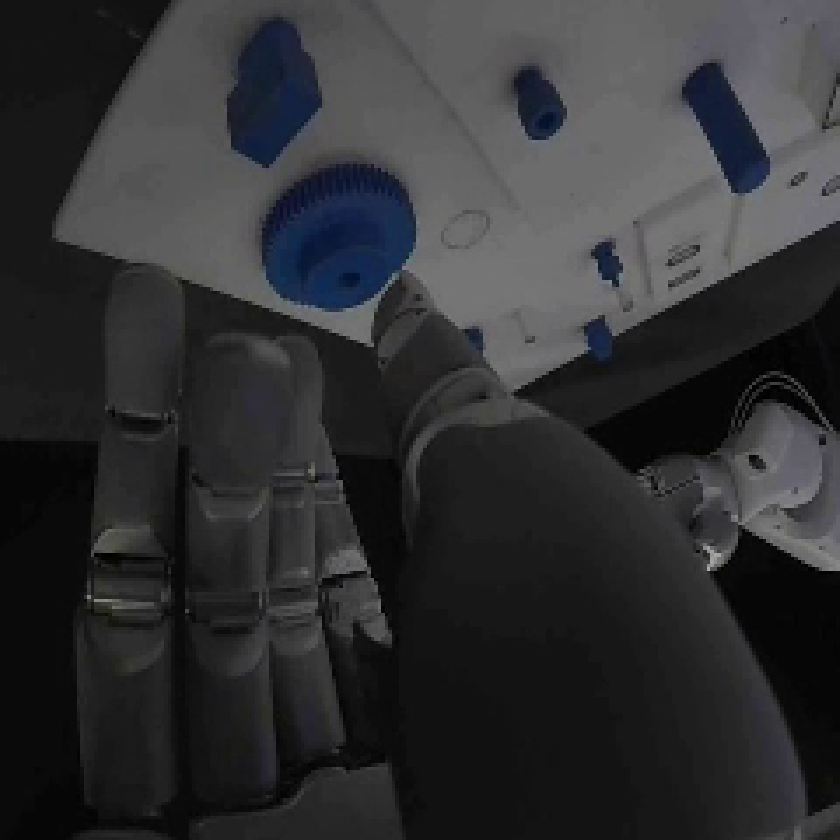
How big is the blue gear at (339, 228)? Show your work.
True size: about 4.9 cm
Edges: (339, 166), (339, 309)
Size in pixels = 309 - 166 = 143 px
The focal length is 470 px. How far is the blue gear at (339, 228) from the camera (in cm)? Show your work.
Depth = focal length * true size / size in pixels = 470 * 4.9 / 143 = 16.1 cm
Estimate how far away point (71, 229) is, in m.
0.12
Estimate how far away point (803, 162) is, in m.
0.20
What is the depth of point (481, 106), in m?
0.12
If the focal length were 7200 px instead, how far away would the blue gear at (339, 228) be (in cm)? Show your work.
Depth = focal length * true size / size in pixels = 7200 * 4.9 / 143 = 246.7 cm
